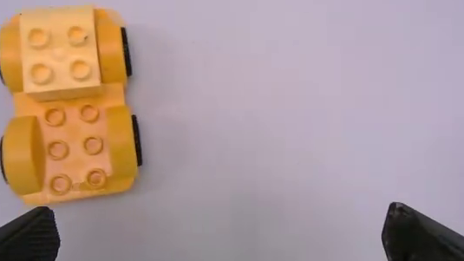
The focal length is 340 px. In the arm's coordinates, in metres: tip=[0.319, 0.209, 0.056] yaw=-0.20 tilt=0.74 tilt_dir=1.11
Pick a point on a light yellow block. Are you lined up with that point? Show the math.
Light yellow block: at (60, 52)
Going straight down, the gripper lands at: (179, 208)
Offset right in the picture ≈ -0.059 m
Offset up in the picture ≈ 0.069 m
Picture right, in the arm's axes = (cos(yaw), sin(yaw)) = (cos(-0.20), sin(-0.20)) = (0.980, -0.199)
Picture up, in the arm's axes = (-sin(yaw), cos(yaw)) = (0.199, 0.980)
Move = offset right · picture right + offset up · picture up = -0.059 · (0.980, -0.199) + 0.069 · (0.199, 0.980) = (-0.044, 0.079) m
New position = tip + move = (0.319, 0.209) + (-0.044, 0.079) = (0.275, 0.288) m
Distance to move = √((-0.044)² + 0.079²) = 0.090 m
Lined up (within 0.02 m)? 0.090 ≥ 0.02, so no
